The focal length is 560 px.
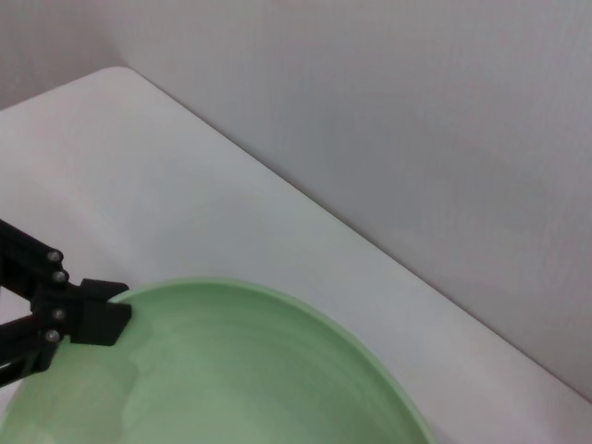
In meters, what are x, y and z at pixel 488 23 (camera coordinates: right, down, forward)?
(0.108, -0.115, 0.326)

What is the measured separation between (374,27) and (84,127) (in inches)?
14.79

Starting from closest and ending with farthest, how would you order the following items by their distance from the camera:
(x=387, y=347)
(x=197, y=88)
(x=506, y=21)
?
(x=506, y=21)
(x=387, y=347)
(x=197, y=88)

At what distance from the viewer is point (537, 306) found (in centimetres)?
43.3

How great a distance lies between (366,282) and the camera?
0.492 meters

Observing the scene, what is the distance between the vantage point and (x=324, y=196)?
55.2 centimetres

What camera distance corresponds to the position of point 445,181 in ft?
1.395

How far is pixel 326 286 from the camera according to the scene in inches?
19.12

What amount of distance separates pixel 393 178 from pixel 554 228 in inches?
5.24

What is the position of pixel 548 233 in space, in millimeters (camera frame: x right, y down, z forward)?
(168, 7, 384)

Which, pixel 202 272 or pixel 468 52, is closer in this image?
pixel 468 52

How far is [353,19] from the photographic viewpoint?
15.60 inches

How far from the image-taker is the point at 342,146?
487mm

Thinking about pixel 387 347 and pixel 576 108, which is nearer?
pixel 576 108

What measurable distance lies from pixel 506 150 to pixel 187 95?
384 mm

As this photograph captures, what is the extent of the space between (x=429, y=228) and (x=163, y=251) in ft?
0.768

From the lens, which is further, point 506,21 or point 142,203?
point 142,203

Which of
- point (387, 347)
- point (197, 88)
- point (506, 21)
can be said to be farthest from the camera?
point (197, 88)

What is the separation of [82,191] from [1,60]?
0.631 m

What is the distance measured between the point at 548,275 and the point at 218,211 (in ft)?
0.960

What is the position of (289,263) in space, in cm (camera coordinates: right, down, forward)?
(-1.1, 3.6, 49.9)

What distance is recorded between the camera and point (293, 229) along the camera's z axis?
1.719 ft

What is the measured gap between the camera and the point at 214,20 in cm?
51.3
